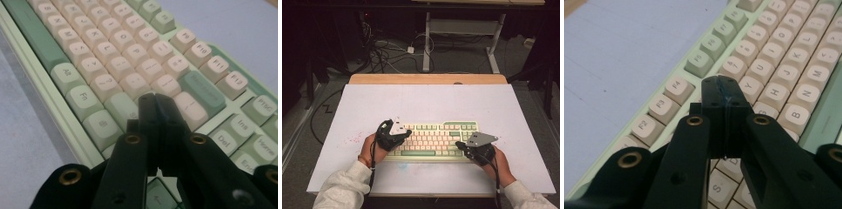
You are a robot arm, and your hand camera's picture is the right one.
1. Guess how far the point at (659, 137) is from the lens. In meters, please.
0.135 meters
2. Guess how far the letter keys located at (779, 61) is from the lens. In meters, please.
0.148 meters
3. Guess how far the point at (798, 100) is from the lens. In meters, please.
0.128 meters
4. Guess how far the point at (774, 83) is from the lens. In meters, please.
0.136 meters
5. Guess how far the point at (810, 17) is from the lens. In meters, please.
0.161 meters
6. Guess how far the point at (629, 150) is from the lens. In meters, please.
0.066 meters
